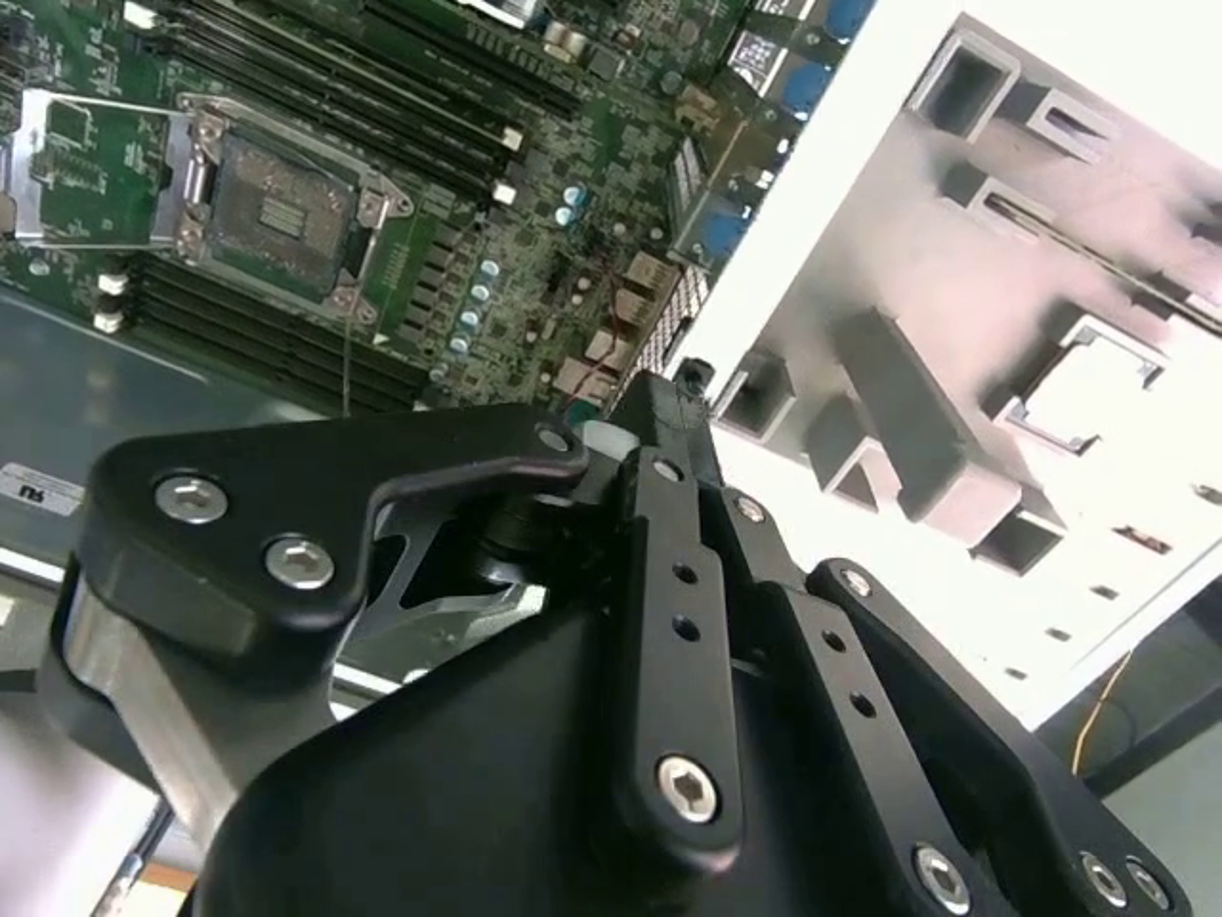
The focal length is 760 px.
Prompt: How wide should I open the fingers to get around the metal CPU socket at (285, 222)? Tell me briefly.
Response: Around 5.9 centimetres, I'd say.

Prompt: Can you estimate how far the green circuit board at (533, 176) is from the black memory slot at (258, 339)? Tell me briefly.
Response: Somewhere around 15.6 centimetres.

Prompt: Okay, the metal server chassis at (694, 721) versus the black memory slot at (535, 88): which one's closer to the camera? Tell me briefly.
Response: The metal server chassis is in front.

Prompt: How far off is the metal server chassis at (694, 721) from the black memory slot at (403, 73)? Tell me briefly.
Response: About 30.4 centimetres apart.

